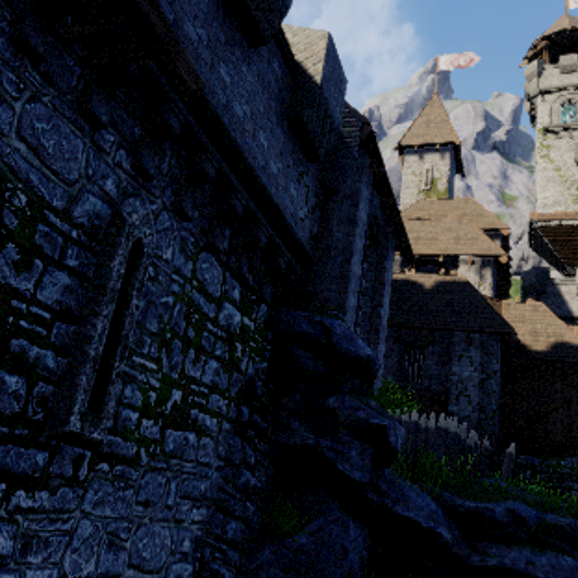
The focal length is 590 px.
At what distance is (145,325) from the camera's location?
22.4 ft

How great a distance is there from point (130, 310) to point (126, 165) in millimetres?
1611

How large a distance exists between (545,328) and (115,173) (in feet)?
82.0

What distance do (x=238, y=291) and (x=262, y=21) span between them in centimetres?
394

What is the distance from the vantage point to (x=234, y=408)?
9282mm

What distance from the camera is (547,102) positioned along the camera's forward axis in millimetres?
59986

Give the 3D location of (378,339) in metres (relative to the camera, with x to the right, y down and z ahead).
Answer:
(2.37, 1.41, 17.77)

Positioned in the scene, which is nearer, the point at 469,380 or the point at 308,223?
the point at 308,223

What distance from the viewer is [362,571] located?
1218 centimetres

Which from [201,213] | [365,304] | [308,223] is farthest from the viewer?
[365,304]

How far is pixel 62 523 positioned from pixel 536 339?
81.3 feet

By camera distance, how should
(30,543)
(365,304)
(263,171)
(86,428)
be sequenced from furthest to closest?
(365,304) → (263,171) → (86,428) → (30,543)

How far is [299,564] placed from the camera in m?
10.3

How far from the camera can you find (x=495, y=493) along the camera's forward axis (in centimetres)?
1519

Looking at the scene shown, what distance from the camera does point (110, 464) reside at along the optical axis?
6276 mm

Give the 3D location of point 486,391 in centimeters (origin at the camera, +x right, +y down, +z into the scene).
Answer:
(696, 371, 2381)

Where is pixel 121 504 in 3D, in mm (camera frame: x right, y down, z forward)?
(-1907, 2400, 6505)

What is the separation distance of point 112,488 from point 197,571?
2.69m

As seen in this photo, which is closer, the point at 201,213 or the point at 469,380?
the point at 201,213

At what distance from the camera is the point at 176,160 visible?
7359 millimetres

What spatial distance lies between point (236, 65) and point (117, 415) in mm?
4899

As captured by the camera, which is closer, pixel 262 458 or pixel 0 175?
pixel 0 175

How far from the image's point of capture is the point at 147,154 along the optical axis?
652cm
